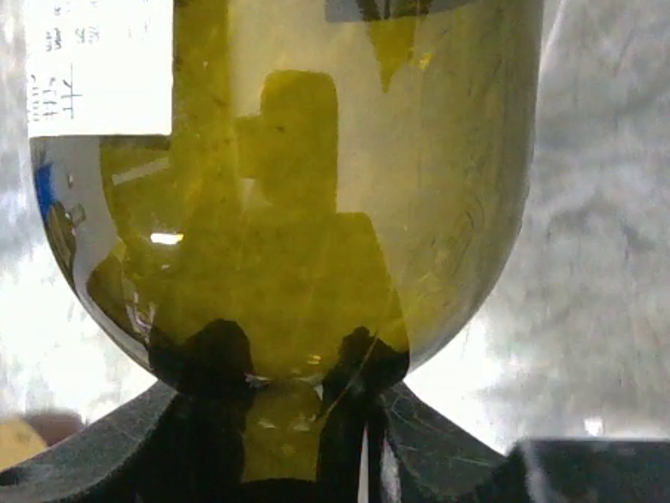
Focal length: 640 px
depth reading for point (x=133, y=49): 6.9 cm
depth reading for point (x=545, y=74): 16.2 cm
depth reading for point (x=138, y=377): 25.5 cm
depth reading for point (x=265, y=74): 6.9 cm
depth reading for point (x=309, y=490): 9.5 cm
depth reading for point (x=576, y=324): 16.1 cm
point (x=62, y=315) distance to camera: 28.0 cm
